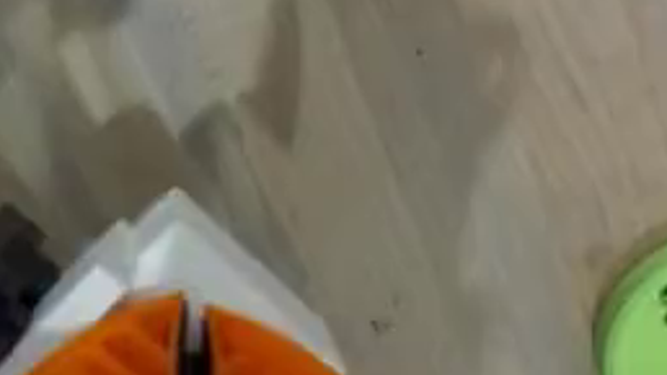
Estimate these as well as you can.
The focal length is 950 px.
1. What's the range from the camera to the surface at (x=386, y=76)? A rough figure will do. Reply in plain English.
The estimated depth of the surface at (x=386, y=76) from the camera is 35 cm.
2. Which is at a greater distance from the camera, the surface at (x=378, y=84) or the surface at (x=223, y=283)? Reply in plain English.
Checking the surface at (x=378, y=84) against the surface at (x=223, y=283), the farther from the camera turns out to be the surface at (x=378, y=84).
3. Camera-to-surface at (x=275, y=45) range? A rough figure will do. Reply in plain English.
In this image, the depth of the surface at (x=275, y=45) is roughly 35 cm.
